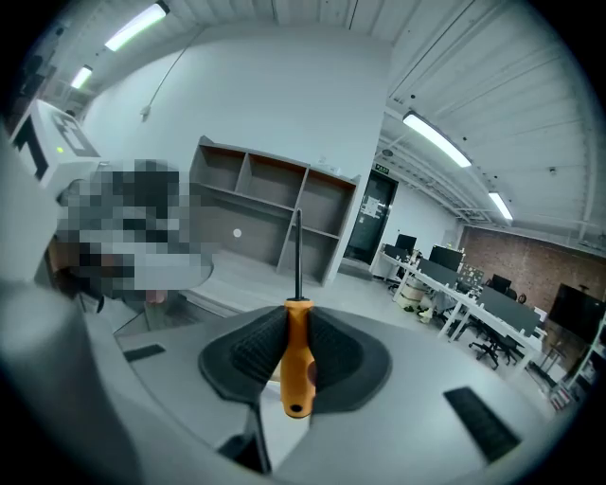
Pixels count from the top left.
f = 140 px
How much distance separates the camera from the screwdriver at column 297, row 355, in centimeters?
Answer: 10.3 cm
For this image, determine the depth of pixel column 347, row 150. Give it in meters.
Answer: 0.723 m
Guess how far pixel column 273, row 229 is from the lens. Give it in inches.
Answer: 31.7 in
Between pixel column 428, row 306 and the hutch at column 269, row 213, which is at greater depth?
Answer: pixel column 428, row 306
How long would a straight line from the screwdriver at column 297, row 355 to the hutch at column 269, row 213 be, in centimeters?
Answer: 74.5 cm
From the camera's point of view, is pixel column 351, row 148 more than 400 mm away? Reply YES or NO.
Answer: YES
